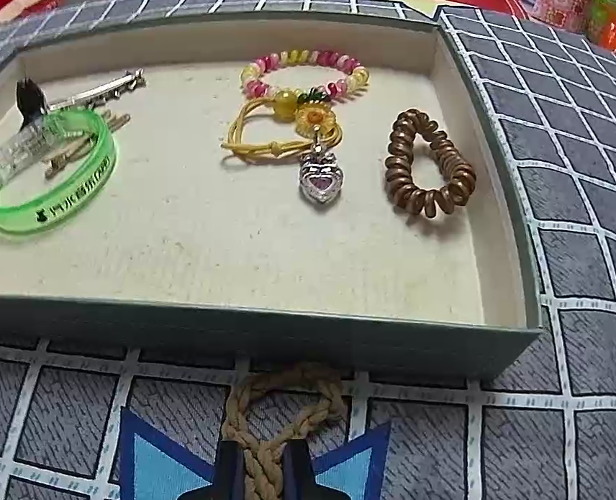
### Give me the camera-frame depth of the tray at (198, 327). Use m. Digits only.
0.122

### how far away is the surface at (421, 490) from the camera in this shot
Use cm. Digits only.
11.6

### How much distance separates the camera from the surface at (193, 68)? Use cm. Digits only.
25.8

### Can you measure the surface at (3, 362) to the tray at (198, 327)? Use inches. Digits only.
3.5

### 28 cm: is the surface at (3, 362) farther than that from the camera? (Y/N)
N.

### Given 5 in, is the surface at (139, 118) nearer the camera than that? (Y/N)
N.

